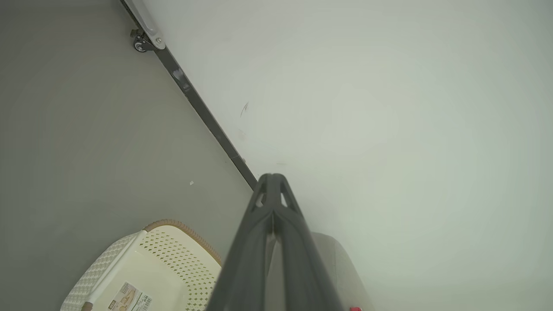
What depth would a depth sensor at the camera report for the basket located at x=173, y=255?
19.3 inches

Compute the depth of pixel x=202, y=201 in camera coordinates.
27.6 inches

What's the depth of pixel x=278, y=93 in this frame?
27.4 inches

